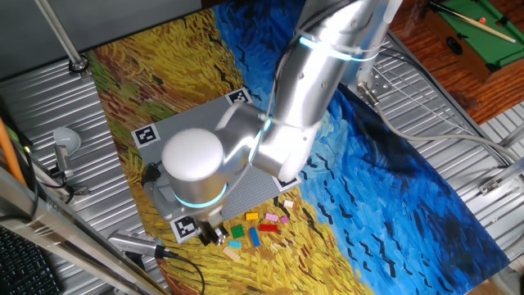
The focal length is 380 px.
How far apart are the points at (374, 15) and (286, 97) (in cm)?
48.8
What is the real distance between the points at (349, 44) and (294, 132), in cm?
15.9
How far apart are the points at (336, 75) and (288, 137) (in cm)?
12.4
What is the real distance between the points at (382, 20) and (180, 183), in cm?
67.9
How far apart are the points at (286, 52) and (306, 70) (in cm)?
5.1
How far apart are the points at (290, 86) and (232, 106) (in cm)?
11.9
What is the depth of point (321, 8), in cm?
54.6
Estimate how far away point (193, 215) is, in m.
0.716
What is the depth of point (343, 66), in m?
0.591
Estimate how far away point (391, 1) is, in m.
0.883
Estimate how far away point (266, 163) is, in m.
0.643
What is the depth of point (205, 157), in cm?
55.3
